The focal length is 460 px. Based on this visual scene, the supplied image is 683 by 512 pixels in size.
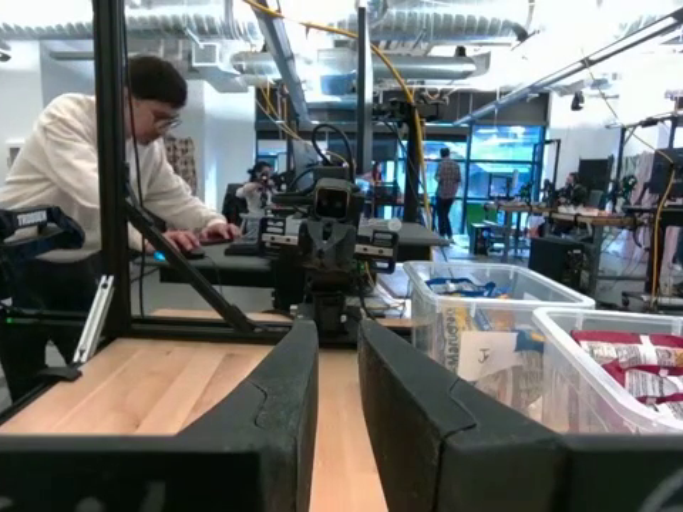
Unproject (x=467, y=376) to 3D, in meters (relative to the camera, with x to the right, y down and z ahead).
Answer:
(0.145, 0.141, 0.553)

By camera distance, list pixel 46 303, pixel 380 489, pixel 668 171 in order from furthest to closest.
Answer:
pixel 668 171, pixel 46 303, pixel 380 489

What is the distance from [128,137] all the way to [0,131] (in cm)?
455.0

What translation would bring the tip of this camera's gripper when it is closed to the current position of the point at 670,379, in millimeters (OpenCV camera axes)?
(296, 92, 332)

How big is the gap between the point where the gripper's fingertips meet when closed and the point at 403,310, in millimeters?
819

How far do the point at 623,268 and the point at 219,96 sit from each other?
15.097 ft

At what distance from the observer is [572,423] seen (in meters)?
0.376

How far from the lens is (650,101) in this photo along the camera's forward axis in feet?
16.785

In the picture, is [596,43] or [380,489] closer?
[380,489]

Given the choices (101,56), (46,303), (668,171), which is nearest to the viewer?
(101,56)

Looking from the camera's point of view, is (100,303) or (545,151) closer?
(100,303)

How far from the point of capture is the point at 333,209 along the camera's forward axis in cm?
61.7

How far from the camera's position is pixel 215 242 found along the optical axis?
136.1cm

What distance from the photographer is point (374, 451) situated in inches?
3.61

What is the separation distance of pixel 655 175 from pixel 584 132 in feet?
6.353

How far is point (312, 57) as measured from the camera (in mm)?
4797

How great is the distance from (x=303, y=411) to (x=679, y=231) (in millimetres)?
4558

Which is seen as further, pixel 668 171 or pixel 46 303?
pixel 668 171

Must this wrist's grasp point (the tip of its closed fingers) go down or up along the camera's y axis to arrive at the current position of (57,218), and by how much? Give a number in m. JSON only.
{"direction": "up", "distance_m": 0.090}

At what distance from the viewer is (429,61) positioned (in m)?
5.066

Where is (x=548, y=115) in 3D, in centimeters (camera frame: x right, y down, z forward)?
(237.0, -161.6, 556.0)

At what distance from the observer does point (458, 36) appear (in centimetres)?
430.5

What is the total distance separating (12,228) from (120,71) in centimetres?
32.6

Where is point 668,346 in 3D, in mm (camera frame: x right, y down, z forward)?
(314, 88, 472)

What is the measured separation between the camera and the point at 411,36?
4273 millimetres

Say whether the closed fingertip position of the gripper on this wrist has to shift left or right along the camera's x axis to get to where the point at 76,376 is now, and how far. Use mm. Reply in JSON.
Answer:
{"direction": "left", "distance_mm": 363}

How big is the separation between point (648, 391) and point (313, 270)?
1.502 ft
